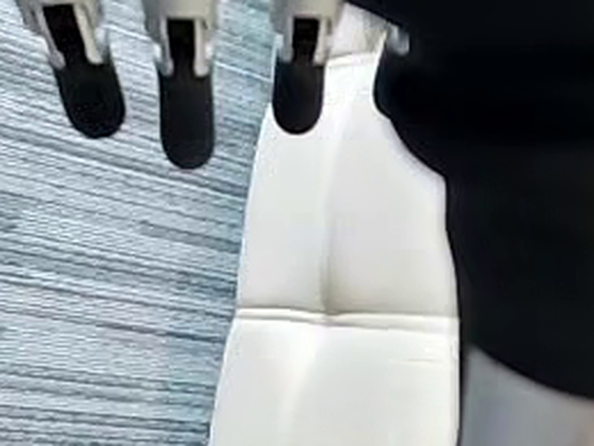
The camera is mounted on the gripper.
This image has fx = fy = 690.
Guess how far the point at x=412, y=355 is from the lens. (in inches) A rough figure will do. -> 15 inches
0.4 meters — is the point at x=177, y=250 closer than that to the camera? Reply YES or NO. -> NO
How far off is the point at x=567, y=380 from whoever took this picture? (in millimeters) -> 67 millimeters
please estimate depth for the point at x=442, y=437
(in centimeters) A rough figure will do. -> 35 centimeters
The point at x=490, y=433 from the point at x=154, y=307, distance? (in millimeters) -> 617 millimeters
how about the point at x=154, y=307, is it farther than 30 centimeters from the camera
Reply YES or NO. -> YES
